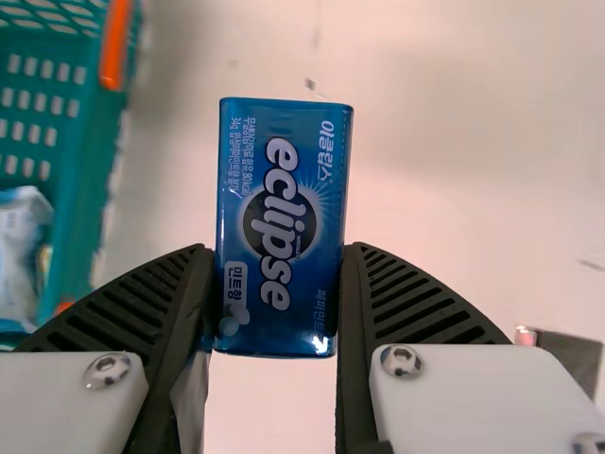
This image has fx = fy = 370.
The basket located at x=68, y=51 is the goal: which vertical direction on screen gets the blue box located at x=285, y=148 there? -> Up.
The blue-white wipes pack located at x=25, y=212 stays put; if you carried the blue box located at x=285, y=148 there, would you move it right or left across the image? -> Left.
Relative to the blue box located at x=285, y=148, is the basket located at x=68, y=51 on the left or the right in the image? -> Left.
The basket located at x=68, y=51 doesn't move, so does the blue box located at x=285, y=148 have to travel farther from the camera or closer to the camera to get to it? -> Farther.
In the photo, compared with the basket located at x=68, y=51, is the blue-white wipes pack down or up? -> Down.
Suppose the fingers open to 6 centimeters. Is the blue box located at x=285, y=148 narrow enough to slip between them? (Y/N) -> Y.
